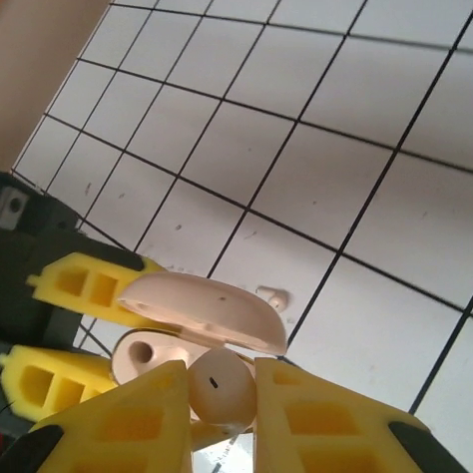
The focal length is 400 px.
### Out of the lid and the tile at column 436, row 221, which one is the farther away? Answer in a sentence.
The tile is further.

